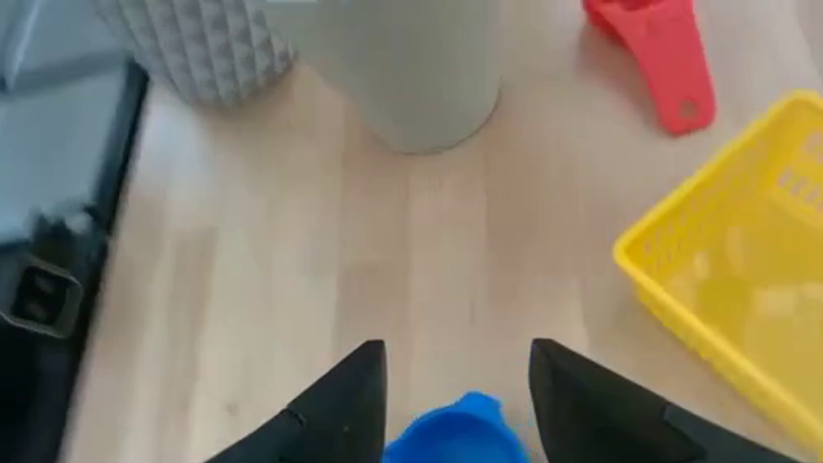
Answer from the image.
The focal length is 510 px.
From where this photo was taken, how far away is the red cup at (x=649, y=46) (centimetres)?
=> About 28.9 cm from the camera.
sideways + vertical offset from gripper axis to the red cup at (x=649, y=46)
(in centimetres)
=> Move the gripper 12.1 cm right and 7.9 cm up.
